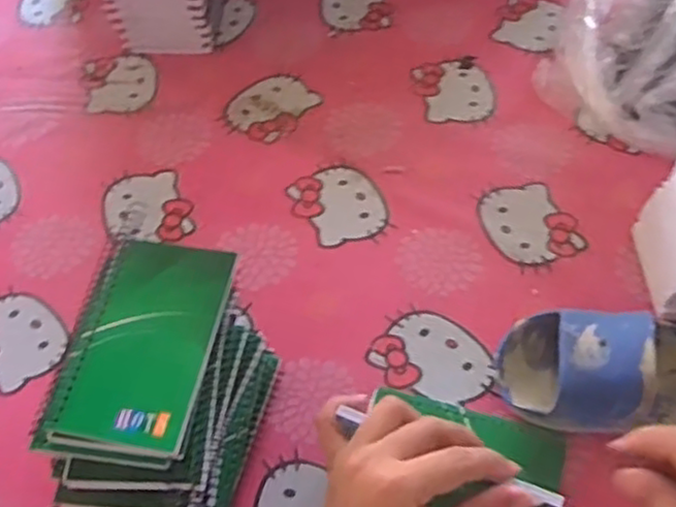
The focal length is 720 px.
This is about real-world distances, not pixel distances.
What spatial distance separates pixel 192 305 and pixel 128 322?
41 mm

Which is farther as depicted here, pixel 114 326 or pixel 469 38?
pixel 469 38

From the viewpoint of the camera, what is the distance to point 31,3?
2.495 ft

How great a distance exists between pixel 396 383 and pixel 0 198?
1.249ft

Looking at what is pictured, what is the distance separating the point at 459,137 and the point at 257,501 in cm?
35.3

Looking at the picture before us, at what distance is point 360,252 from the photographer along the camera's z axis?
58.1 cm

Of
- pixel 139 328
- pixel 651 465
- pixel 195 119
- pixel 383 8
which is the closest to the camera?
pixel 651 465

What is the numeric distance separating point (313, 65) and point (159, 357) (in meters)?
0.377

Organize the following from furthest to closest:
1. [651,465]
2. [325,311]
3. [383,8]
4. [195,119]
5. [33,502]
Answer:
[383,8], [195,119], [325,311], [33,502], [651,465]

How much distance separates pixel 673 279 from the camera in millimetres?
515

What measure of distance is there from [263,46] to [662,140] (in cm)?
38.2

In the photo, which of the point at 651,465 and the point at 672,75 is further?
the point at 672,75

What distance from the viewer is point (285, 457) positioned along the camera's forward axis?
0.495 meters

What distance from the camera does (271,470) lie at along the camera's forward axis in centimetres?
48.9

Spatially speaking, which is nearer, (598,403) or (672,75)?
(598,403)

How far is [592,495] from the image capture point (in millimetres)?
474

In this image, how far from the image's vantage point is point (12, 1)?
30.23 inches

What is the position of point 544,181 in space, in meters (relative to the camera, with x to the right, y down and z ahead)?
(0.175, -0.062, 0.613)

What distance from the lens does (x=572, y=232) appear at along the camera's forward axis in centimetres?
58.3

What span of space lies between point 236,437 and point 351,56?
1.295 ft

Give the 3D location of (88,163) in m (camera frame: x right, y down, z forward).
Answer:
(-0.223, -0.080, 0.637)

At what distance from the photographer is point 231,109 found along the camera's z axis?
671 mm

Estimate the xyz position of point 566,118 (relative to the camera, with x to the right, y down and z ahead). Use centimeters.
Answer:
(20.6, -12.2, 65.0)
